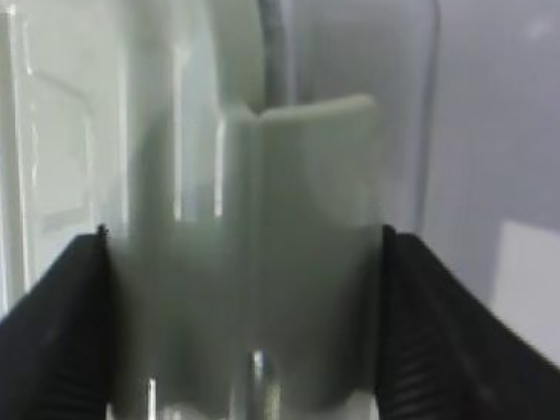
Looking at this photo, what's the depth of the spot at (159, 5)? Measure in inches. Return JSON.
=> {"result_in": 3.7}
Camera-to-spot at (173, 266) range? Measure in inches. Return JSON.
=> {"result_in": 4.1}
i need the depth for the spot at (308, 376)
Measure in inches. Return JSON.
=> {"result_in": 4.2}
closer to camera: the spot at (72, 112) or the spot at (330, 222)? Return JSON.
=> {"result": "spot at (330, 222)"}
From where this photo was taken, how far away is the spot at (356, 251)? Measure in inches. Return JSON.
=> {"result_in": 4.1}
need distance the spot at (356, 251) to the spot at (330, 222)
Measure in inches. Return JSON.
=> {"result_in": 0.3}
